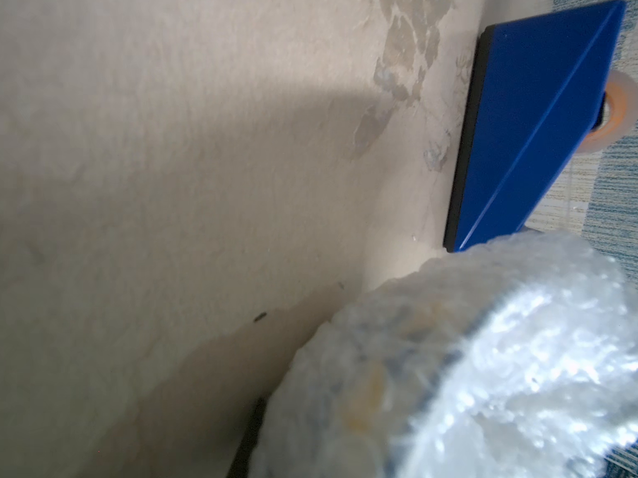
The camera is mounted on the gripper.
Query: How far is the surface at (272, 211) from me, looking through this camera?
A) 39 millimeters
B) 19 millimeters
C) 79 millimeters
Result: C) 79 millimeters
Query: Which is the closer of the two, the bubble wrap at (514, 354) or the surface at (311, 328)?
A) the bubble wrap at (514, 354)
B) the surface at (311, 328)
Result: A) the bubble wrap at (514, 354)
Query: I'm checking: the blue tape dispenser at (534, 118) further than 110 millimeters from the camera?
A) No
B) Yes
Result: B) Yes
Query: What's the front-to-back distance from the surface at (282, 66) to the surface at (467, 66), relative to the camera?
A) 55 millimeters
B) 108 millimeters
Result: B) 108 millimeters
